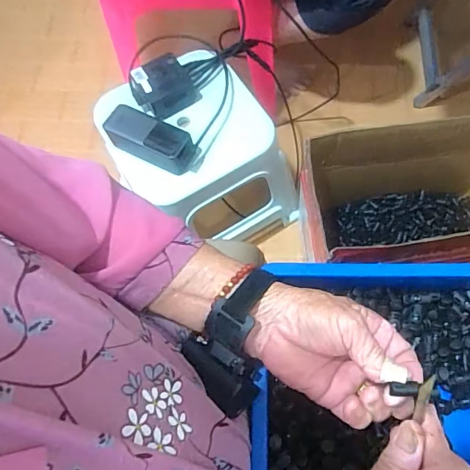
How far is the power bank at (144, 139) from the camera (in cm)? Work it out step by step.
Endpoints: (105, 119), (194, 160)
Actual size ~ 15.1 cm
Size in the image = sqrt((194 - 105)**2 + (160 - 119)**2) = 98 px
Focal length ~ 440 px
Depth = focal length * actual size / size in the image = 440 * 15.1 / 98 = 67.8 cm
